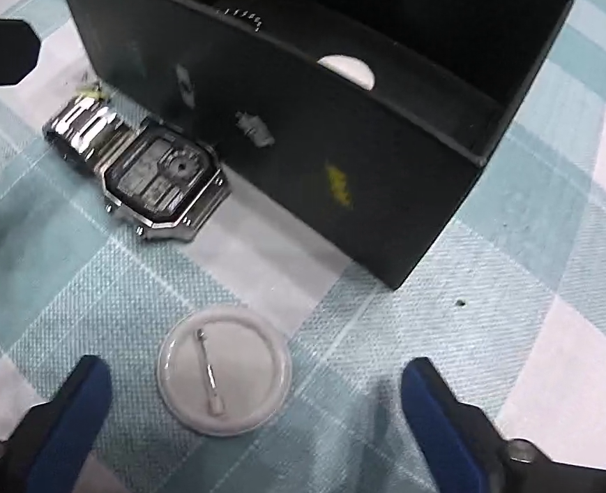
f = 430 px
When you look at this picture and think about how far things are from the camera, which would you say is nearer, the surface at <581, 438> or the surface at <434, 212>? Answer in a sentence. Comparing how far the surface at <581, 438> and the surface at <434, 212> are from the camera, the nearer is the surface at <434, 212>.
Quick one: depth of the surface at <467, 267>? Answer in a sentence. The distance between the camera and the surface at <467, 267> comes out to 0.153 m.
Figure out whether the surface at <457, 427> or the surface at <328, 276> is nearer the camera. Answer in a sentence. Between the surface at <328, 276> and the surface at <457, 427>, the one more in the foreground is the surface at <457, 427>.
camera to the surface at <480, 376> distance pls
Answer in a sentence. Along the camera's viewing axis, the surface at <480, 376> is 0.135 m out.
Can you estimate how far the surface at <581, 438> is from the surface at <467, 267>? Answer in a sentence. The surface at <467, 267> and the surface at <581, 438> are 0.083 m apart.
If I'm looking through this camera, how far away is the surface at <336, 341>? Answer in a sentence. The camera is separated from the surface at <336, 341> by 0.138 m.
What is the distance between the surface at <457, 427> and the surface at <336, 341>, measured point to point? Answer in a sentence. The surface at <336, 341> lies at a distance from the surface at <457, 427> of about 0.060 m.
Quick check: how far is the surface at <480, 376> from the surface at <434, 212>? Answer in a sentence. Measured point to point, the surface at <480, 376> and the surface at <434, 212> are 0.069 m apart.
